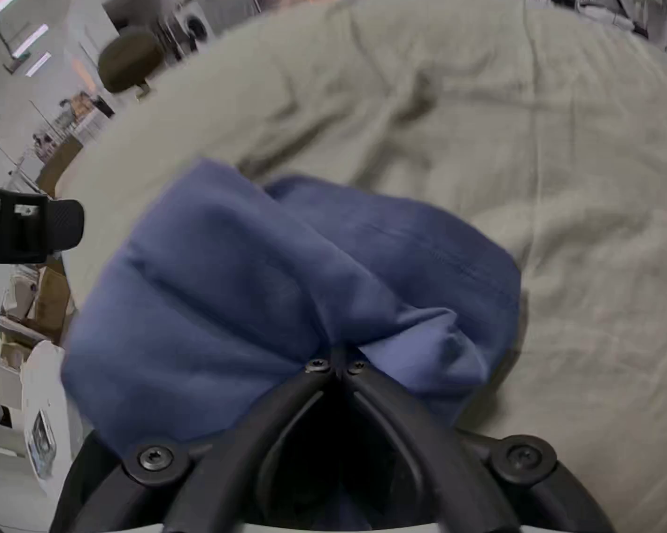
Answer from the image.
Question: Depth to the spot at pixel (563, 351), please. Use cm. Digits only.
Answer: 8.8

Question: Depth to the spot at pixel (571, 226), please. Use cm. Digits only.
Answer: 10.8

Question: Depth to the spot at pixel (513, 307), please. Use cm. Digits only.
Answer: 10.1

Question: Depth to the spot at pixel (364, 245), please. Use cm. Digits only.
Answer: 11.2

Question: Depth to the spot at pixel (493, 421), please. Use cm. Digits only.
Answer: 8.8

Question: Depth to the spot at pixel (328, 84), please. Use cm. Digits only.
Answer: 22.4

